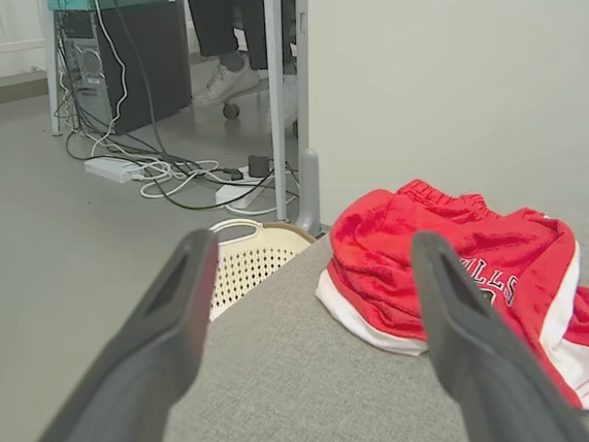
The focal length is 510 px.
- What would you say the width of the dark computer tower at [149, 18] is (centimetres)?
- Roughly 46.7 cm.
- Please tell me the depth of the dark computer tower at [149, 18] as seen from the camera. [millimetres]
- 1840 mm from the camera.
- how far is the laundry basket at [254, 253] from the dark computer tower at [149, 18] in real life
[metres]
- It's about 1.302 m.
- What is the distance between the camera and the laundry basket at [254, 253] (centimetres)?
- Looks like 94.9 cm.
